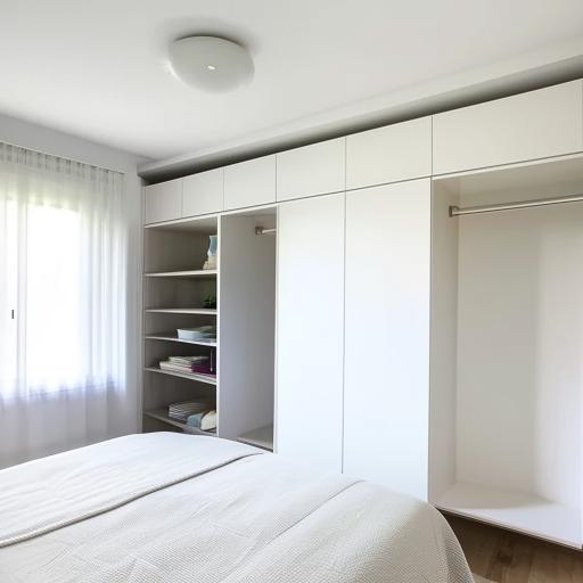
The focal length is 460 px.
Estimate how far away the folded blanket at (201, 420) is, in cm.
346.1
